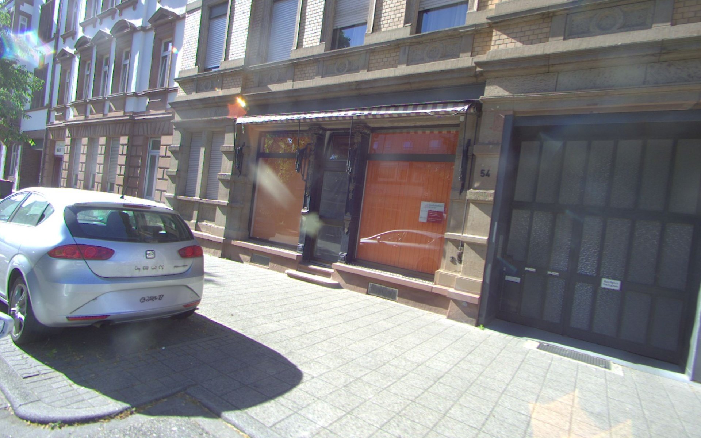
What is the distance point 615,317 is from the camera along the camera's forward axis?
5.83 metres

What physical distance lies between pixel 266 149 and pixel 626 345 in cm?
911

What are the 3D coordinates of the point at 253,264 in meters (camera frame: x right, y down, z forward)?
(-2.60, 0.90, 9.53)

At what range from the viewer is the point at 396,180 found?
792cm

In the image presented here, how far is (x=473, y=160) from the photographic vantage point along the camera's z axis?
253 inches

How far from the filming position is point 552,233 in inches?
252

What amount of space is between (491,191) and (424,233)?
177cm

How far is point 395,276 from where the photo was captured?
7249 millimetres

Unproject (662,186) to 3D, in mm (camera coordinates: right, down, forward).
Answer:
(4815, -631, 5591)

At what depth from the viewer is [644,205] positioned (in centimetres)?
570

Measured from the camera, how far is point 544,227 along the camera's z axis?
21.1 ft

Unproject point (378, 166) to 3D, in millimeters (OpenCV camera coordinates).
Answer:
(604, -1370, 8206)

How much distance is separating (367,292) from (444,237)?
1931mm

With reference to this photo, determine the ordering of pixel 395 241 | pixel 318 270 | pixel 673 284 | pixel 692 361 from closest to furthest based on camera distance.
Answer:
pixel 692 361
pixel 673 284
pixel 395 241
pixel 318 270

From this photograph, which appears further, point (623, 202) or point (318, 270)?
point (318, 270)

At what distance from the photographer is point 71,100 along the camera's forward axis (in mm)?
17384

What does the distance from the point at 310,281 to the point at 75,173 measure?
15357 millimetres

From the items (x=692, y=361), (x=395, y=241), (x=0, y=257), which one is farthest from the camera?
(x=395, y=241)

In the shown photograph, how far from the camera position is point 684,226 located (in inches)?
215

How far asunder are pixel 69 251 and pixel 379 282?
17.2 feet

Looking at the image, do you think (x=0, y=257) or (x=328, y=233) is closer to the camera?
(x=0, y=257)

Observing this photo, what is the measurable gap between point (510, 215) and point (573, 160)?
1360 millimetres

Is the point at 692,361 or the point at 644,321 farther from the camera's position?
the point at 644,321
